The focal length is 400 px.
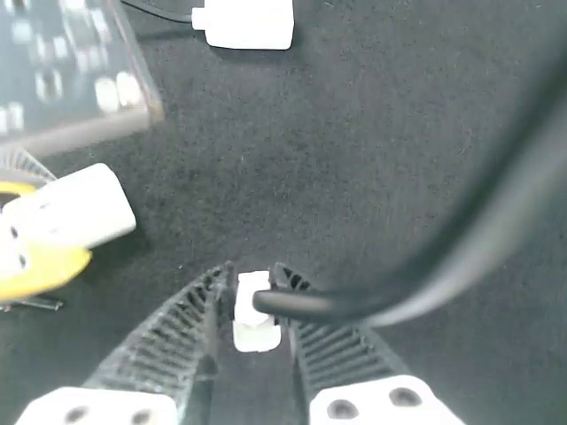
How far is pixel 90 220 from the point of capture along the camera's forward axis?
0.173m

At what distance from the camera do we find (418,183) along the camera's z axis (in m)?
0.216

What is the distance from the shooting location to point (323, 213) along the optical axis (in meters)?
0.207

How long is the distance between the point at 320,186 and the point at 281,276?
9.8 cm

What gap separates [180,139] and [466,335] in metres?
0.175

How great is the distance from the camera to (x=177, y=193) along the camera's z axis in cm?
20.3

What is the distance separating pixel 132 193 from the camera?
20.1cm

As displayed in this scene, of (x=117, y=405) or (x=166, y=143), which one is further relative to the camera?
(x=166, y=143)

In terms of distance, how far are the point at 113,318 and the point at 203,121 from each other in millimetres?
107

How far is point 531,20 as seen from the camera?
0.803ft

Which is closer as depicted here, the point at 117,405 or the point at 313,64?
the point at 117,405

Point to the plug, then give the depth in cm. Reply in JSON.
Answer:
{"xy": [254, 320], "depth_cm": 11.5}

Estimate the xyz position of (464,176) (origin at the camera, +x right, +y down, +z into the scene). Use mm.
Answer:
(101, -16, 219)

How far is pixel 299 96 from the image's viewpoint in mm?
221

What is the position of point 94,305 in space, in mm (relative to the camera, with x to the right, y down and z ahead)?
(-86, 46, 188)

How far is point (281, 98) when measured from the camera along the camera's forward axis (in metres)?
0.220

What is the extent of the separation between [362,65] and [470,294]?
0.448 ft

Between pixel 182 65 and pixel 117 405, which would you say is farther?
pixel 182 65
